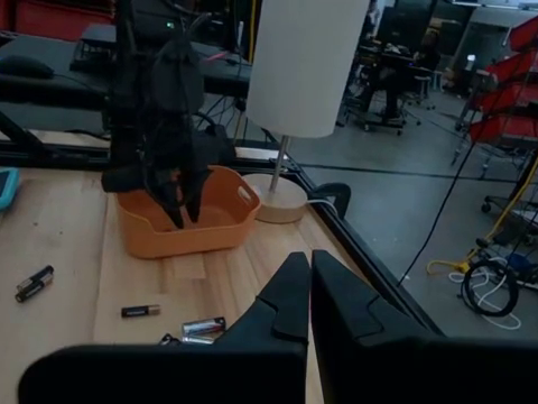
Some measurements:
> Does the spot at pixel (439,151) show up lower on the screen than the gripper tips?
No.
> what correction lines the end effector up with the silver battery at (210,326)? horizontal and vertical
7.4 cm to the left and 22.2 cm down.
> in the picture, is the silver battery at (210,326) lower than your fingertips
Yes.
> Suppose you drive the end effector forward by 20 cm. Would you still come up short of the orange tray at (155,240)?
yes
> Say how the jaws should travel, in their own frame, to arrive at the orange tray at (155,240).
16.0 cm to the left, 16.5 cm down and 34.9 cm forward.
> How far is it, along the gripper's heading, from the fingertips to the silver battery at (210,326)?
Approx. 24.6 cm.
